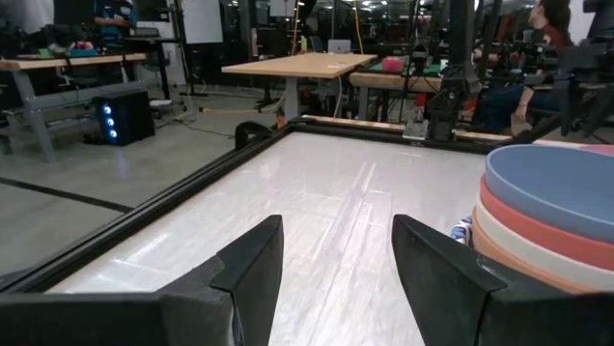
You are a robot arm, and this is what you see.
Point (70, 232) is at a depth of 149 cm.
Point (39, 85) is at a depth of 242 cm.
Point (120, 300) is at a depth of 4 cm.
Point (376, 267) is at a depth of 35 cm.
